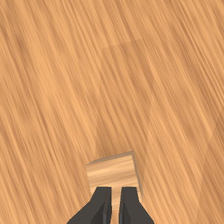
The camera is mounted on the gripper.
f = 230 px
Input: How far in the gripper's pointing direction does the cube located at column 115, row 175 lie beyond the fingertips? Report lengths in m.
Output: 0.037 metres
